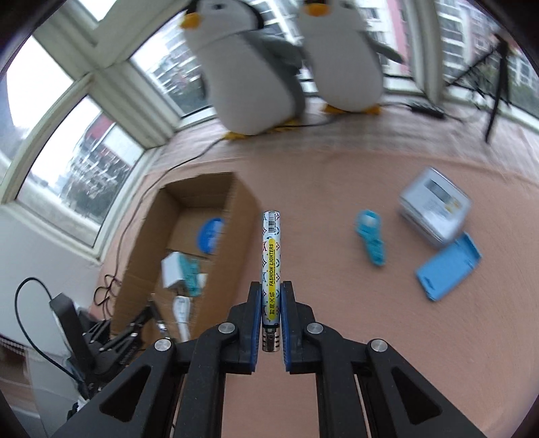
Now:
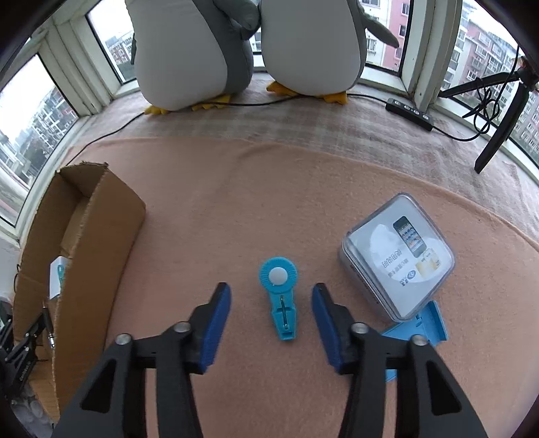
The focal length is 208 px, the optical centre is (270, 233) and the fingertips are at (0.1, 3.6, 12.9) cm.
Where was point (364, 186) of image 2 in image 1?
[406, 169]
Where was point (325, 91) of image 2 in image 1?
[364, 106]
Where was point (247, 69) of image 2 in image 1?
[302, 96]
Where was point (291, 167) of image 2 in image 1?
[357, 164]
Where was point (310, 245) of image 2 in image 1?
[381, 209]
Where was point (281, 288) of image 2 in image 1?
[372, 229]
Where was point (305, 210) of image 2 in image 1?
[373, 189]
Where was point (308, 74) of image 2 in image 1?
[350, 96]
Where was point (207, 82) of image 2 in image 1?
[276, 109]
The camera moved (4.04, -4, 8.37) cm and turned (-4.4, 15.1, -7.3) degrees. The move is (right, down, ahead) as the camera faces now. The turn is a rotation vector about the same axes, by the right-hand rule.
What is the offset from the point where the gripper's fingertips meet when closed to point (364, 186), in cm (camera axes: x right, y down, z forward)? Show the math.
Same point in image 1: (406, 169)
Lens distortion: too large to triangulate
Depth by eye ~ 16.1 cm
Right of the camera ~ 8.0 cm
Down from the camera ~ -4.0 cm
From the fingertips = (right, down, depth) - fingertips = (8.0, -4.0, 16.1) - (0.1, 3.6, 12.9) = (7.9, -7.6, 3.2) cm
If I closed now, would that point be between the fingertips? no
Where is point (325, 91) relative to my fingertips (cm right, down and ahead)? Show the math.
Same point in image 1: (364, 106)
Lens distortion: too large to triangulate
Depth by eye ~ 19.8 cm
Right of the camera ~ 6.5 cm
Down from the camera ~ -16.8 cm
From the fingertips = (right, down, depth) - fingertips = (6.5, -16.8, 19.8) - (0.1, 3.6, 12.9) = (6.4, -20.4, 6.9) cm
If I closed now, would that point be between the fingertips? no
